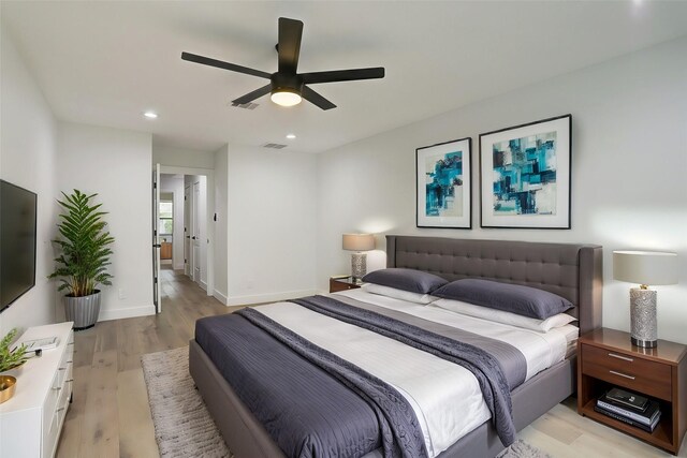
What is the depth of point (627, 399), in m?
2.307
